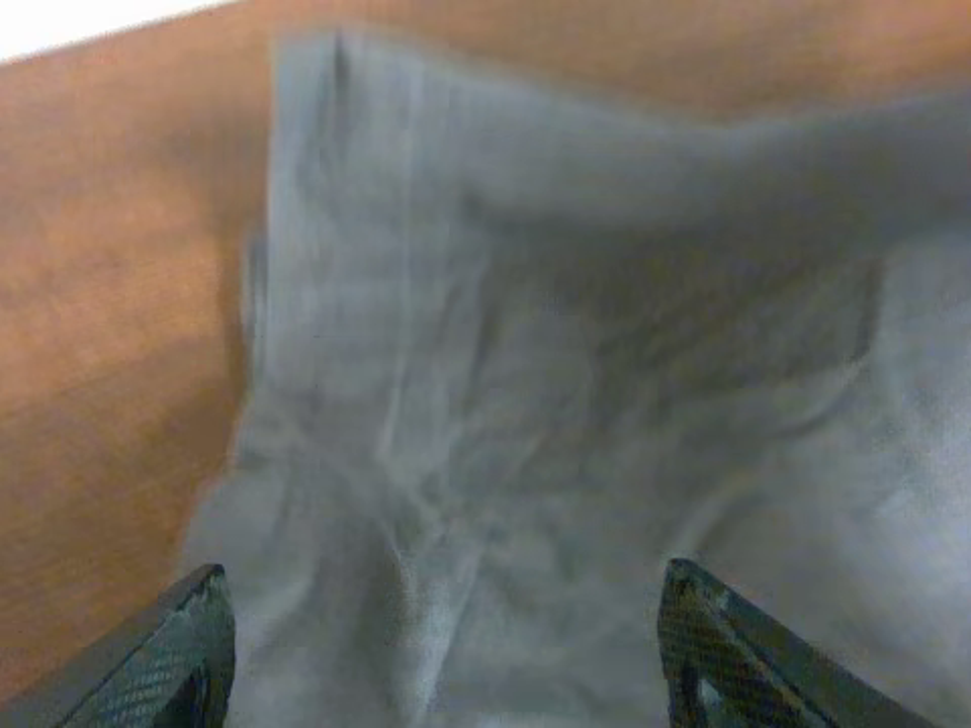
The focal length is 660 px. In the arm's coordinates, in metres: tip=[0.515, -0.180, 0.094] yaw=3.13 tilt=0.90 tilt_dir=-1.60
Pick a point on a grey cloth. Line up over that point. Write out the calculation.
Grey cloth: pixel (648, 340)
Spot straight below the gripper: (436, 636)
Offset right in the picture ≈ 0.070 m
Offset up in the picture ≈ 0.095 m
Picture right, in the arm's axes = (cos(yaw), sin(yaw)) = (cos(3.13), sin(3.13)) = (-1.000, 0.012)
Picture up, in the arm's axes = (-sin(yaw), cos(yaw)) = (-0.012, -1.000)
Move = offset right * picture right + offset up * picture up = 0.070 * (-1.000, 0.012) + 0.095 * (-0.012, -1.000) = (-0.071, -0.094) m
Goal = tip + move = (0.515, -0.180) + (-0.071, -0.094) = (0.444, -0.274) m
Length of the move = sqrt((-0.071)^2 + (-0.094)^2) = 0.118 m
Lined up before moving (within 0.02 m)? 0.118 >= 0.02, so no
